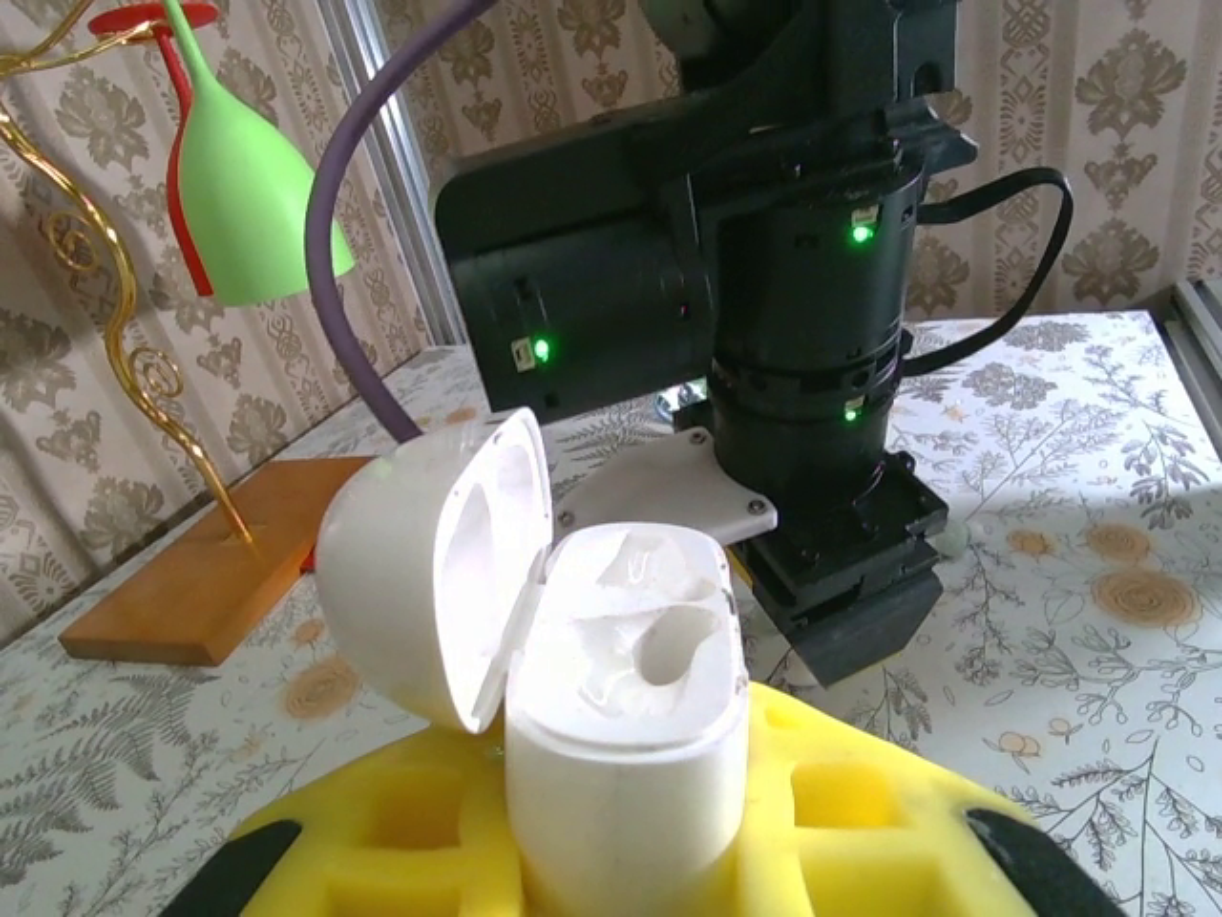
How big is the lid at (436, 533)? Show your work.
Physical size ≈ 2.8 cm
Edge pixels: (385, 694), (472, 422)
Apparent size = sqrt((472 - 385)^2 + (694 - 422)^2) = 286 px
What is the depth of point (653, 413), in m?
0.60
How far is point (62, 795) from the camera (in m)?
0.36
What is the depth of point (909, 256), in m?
0.20
